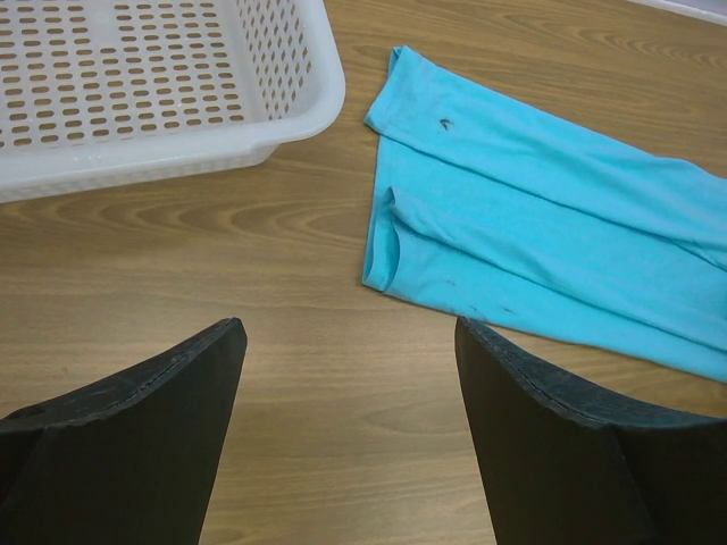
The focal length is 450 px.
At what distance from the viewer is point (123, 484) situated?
0.249ft

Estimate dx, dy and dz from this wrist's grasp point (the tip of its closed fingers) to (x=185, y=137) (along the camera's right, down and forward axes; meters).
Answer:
(-0.085, -0.087, 0.072)

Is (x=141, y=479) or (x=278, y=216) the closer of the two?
(x=141, y=479)

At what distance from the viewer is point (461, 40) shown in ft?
1.406

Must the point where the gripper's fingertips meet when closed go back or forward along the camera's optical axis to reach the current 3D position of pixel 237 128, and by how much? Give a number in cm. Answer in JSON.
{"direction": "forward", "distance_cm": 8.0}

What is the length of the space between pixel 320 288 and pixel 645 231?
0.316 metres

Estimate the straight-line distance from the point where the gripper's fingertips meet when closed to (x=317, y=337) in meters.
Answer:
0.176

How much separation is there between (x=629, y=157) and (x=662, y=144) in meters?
0.070

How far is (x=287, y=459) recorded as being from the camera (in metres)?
0.295

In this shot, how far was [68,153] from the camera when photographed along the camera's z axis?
207mm

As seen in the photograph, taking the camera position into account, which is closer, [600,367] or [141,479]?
[141,479]

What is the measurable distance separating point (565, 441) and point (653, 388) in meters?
0.392

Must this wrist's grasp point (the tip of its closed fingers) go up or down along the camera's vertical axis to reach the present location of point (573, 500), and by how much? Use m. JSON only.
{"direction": "down", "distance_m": 0.018}

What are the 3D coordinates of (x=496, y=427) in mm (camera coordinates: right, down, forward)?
(31, 35, 105)

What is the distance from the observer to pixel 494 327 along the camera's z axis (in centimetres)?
36.1

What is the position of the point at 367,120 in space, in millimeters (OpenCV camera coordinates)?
(1, -132, 372)

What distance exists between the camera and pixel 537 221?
395mm

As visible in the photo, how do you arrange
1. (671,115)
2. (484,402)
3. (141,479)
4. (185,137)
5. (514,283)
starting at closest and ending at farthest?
(141,479) < (484,402) < (185,137) < (514,283) < (671,115)

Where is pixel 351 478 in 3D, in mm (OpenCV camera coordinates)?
(-10, 137, 303)

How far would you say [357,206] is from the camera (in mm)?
355

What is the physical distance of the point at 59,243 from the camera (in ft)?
0.957

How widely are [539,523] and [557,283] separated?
328 mm

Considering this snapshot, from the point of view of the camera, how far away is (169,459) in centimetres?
9.4

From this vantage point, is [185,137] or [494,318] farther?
[494,318]

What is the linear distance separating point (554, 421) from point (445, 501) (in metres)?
0.279

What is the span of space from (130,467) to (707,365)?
484mm

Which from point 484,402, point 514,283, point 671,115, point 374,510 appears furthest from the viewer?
point 671,115
